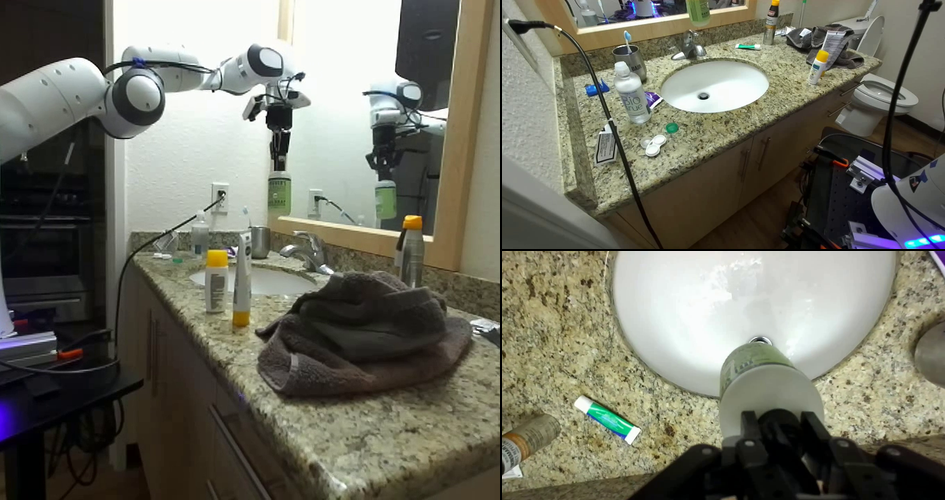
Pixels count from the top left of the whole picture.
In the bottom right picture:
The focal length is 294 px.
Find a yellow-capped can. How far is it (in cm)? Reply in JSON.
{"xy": [521, 444], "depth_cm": 46.8}
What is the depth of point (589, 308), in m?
0.465
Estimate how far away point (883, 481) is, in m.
0.096
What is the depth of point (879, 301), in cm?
40.8
